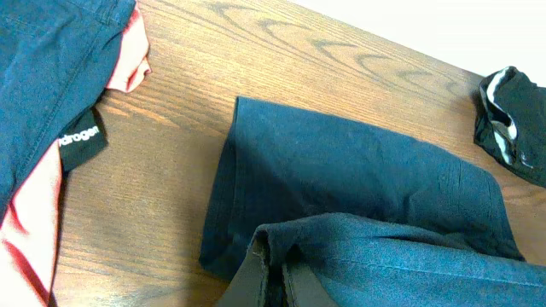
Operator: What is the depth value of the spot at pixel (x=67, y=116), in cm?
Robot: I'd say 28.4 cm.
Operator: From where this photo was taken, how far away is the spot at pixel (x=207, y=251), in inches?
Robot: It's 12.2 in away.
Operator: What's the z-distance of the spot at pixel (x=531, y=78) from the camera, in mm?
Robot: 702 mm from the camera.
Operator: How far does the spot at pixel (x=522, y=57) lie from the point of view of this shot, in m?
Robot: I'd say 0.648 m.
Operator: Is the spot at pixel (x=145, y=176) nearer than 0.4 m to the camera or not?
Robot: yes
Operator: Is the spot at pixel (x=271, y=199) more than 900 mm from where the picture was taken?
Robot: no
